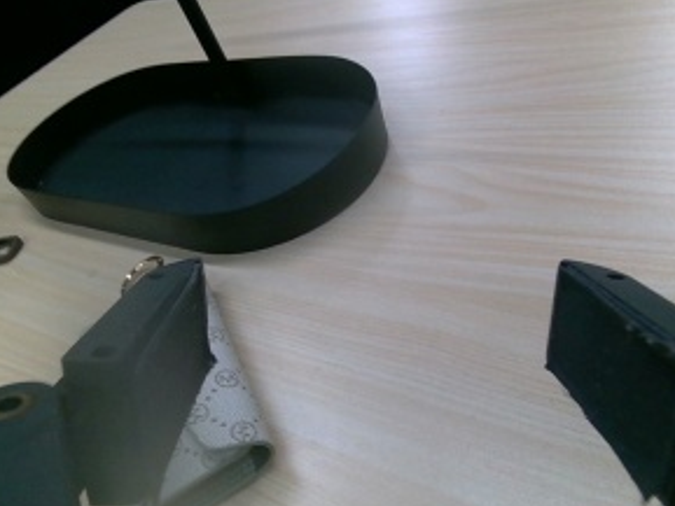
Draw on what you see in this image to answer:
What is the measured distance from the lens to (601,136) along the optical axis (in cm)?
25.1

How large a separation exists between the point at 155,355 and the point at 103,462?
0.65 inches

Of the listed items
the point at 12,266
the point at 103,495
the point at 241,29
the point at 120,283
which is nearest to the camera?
the point at 103,495

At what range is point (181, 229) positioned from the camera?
0.266 m

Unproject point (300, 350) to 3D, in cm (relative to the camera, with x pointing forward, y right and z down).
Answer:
(21.4, -1.6, 4.1)

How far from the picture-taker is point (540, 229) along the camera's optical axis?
0.728 feet

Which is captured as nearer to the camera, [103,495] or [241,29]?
[103,495]

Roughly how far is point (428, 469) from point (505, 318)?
0.065m

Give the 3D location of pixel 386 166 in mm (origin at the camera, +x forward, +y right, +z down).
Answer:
(284, 27, -48)

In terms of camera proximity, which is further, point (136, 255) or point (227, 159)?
point (227, 159)

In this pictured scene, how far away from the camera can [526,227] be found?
224 mm

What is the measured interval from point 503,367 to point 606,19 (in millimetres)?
261

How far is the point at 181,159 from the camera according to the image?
354 mm

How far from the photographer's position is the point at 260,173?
1.020ft

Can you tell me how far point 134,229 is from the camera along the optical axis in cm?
29.5

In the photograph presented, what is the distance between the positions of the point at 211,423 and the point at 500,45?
0.300 meters

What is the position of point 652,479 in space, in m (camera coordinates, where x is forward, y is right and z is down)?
(0.070, 0.044, 0.031)

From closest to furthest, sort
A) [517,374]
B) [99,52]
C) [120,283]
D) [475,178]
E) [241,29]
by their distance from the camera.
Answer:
[517,374]
[475,178]
[120,283]
[241,29]
[99,52]

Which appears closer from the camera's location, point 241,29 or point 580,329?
point 580,329

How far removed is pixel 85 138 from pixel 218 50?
0.153 metres

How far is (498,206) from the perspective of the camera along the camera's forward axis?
23.8 cm

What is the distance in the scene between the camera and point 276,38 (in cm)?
46.3

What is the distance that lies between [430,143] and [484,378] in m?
0.150
